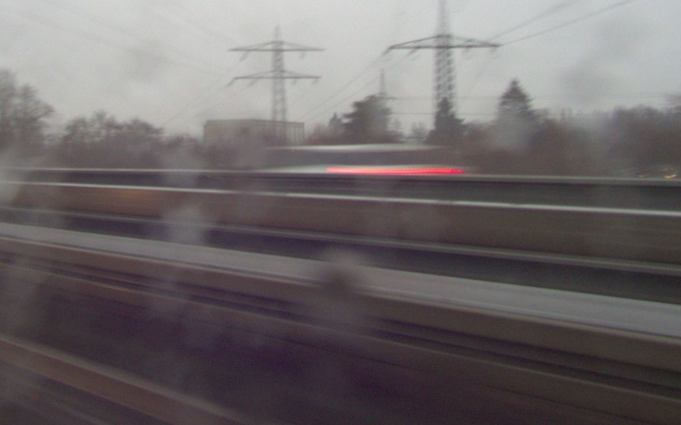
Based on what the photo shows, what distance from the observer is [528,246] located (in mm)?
2906

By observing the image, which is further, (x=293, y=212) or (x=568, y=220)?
(x=293, y=212)

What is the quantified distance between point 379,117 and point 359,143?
427mm

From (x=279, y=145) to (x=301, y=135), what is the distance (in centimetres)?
28

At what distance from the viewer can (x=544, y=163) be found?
4.08m

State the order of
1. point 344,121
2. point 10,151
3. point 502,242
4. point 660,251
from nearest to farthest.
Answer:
point 660,251 < point 502,242 < point 344,121 < point 10,151

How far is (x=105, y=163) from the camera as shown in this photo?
30.8 metres

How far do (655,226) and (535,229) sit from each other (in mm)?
414

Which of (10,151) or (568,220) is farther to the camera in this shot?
(10,151)

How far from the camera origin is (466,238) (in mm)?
3108

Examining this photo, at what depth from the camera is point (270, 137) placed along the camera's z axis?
5193 mm

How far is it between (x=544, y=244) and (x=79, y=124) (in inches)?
2441

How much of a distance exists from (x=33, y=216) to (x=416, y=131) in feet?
16.2

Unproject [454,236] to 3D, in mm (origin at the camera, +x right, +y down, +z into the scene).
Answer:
(501, 99, 3104)

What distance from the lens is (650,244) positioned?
271 cm

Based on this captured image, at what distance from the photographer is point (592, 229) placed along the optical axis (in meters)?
2.80

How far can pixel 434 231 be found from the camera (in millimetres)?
3128

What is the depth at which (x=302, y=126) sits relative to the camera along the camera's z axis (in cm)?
485

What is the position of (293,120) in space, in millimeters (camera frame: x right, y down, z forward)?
(-345, -649, 4692)

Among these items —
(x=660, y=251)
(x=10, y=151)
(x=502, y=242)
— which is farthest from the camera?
(x=10, y=151)

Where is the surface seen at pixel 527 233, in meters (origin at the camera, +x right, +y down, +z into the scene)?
(0.77, 0.08, 2.94)

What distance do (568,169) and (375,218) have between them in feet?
4.75

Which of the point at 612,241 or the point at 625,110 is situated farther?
the point at 625,110
